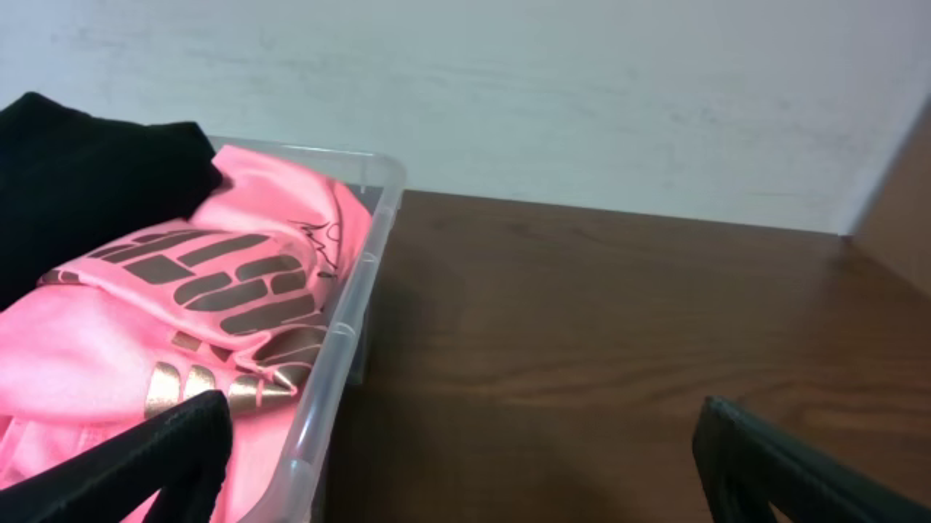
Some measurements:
Ignoring left-right and up-down, how far ahead of the fingers along the gripper's axis is the pink garment near (182, 317)? (Unit: mm) Reply in plain English.

64 mm along the approach axis.

Along the approach direction, how far must the gripper still advance to reach the container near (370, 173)? (Unit: mm) Reply in plain English.

Roughly 253 mm.

Is the gripper more to the left than the pink garment near (182, 317) is? Answer yes or no.

No.

Where is the container left-right relative to the gripper fingers, and how far? (Unit: mm) Reply in plain English.

Roughly 65 mm to the left for the container.

